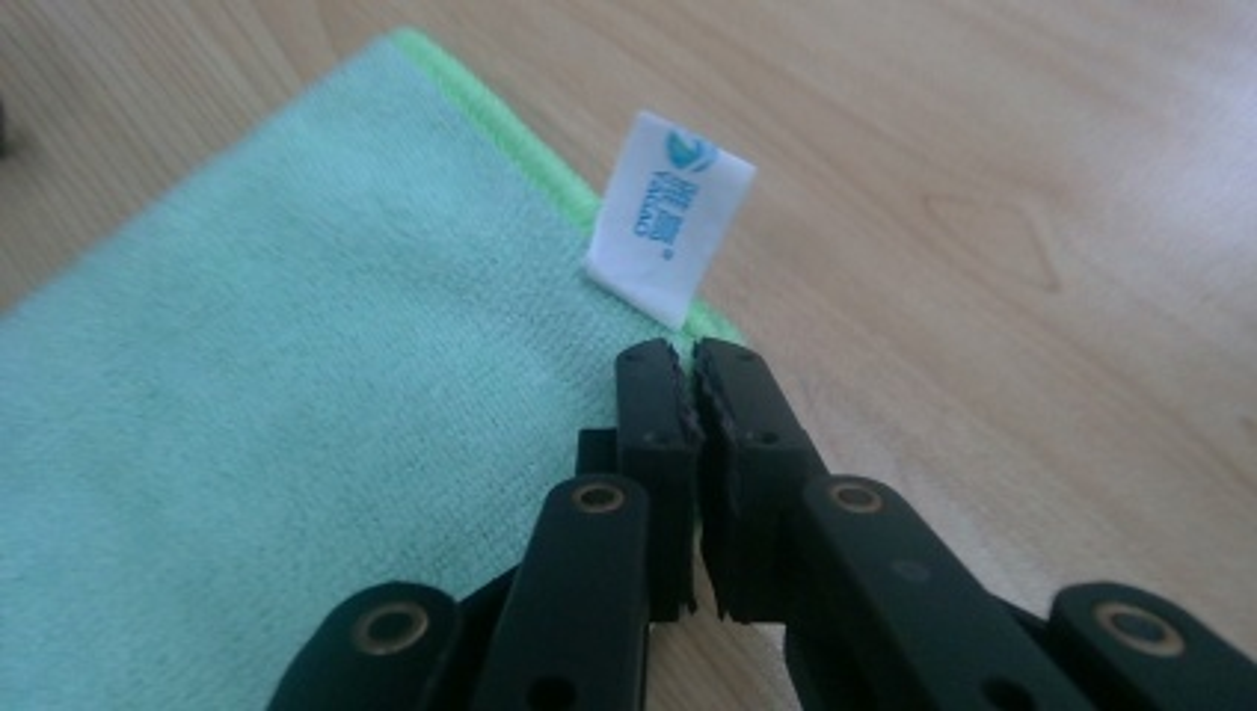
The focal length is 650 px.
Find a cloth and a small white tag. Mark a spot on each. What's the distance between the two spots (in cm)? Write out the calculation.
Cloth: at (268, 386), depth ≈ 10.4 cm
Small white tag: at (671, 217), depth ≈ 10.0 cm
Difference in the image plane ≈ 7.0 cm
Depth difference = 10.4 − 10.0 = 0.4 cm
Straight-line distance = √(difference in the image plane² + depth difference²) = √(7.0² + 0.4²) = 7.0 cm
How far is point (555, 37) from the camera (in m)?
0.16
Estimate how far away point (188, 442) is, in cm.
10.1
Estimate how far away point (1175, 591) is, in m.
0.11
